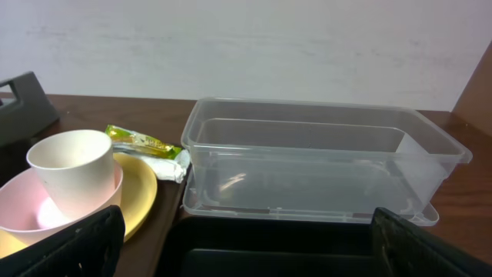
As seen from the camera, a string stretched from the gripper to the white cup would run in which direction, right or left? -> left
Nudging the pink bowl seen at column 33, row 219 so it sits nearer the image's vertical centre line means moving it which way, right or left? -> right
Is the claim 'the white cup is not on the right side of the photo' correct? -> yes
